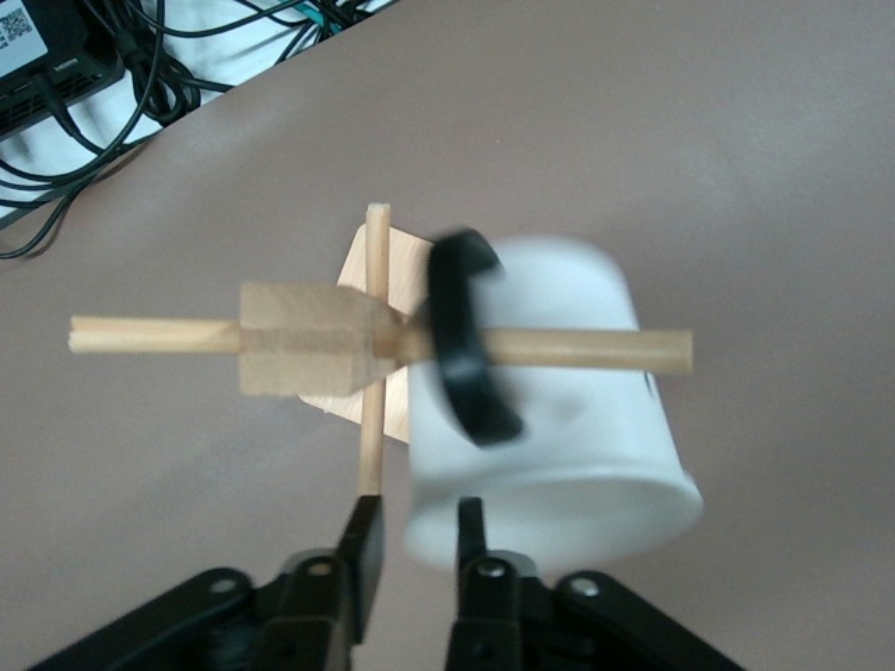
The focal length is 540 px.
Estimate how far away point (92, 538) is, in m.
0.459
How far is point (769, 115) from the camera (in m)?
0.454
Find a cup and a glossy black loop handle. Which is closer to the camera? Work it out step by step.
Cup: pixel (589, 489), depth: about 19.9 cm
Glossy black loop handle: pixel (462, 255), depth: about 14.0 cm
Compare the depths: 14.0 < 19.9
Closer to the camera: glossy black loop handle
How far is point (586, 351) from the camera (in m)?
0.130
